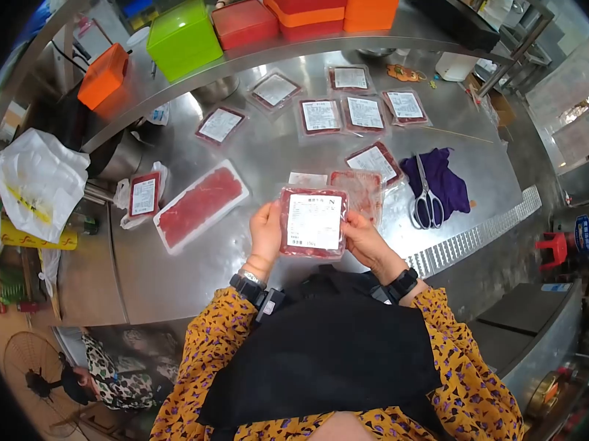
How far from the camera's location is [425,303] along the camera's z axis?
0.317 metres

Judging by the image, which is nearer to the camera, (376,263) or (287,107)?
(376,263)

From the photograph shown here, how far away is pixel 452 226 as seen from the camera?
1.782ft

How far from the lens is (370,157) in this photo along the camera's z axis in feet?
1.867

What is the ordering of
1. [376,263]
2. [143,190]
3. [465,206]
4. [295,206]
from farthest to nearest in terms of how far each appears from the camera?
[143,190] > [465,206] > [295,206] > [376,263]

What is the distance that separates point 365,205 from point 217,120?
19.80 inches

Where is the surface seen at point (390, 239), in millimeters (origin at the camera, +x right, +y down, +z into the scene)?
(249, 49, 545)

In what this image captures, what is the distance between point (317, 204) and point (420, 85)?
660mm

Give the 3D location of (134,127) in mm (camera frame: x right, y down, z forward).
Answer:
(-575, -331, 604)

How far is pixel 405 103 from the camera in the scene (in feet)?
1.928

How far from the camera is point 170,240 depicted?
554 mm

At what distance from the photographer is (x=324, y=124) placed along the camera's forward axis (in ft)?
1.929

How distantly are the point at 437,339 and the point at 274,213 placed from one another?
1.132ft

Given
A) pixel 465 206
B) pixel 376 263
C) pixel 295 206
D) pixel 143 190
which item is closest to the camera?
pixel 376 263

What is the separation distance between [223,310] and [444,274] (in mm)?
1518

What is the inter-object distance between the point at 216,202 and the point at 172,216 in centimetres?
14.6

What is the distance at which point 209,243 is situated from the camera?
1.804 feet

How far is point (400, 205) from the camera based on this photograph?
0.557 metres

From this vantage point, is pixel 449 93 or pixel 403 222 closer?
pixel 403 222

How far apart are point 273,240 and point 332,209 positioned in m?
0.122

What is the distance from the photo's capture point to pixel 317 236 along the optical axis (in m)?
0.418

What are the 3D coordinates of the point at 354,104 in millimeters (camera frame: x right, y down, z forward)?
(169, -341, 581)
